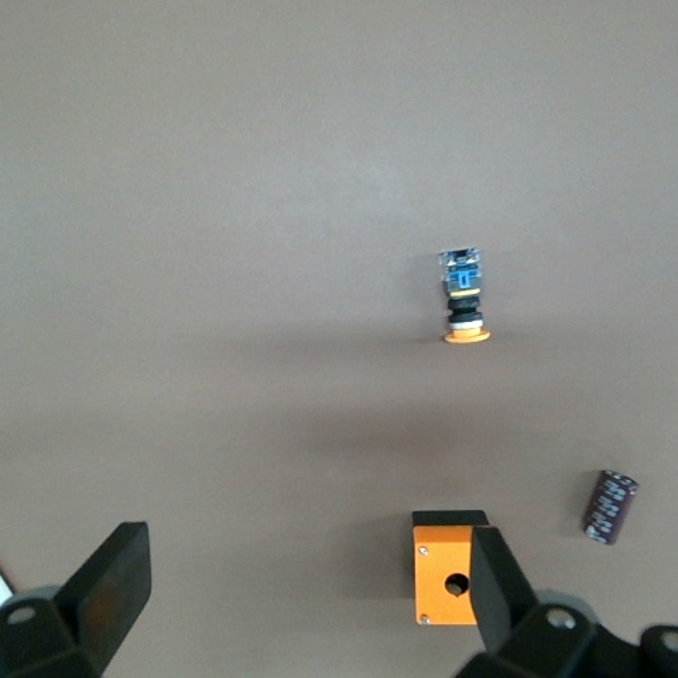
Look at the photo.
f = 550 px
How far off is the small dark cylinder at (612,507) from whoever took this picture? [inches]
approx. 19.3 inches
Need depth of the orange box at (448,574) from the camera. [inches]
approx. 18.6 inches
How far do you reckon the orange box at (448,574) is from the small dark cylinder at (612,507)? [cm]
approx. 16.1 centimetres
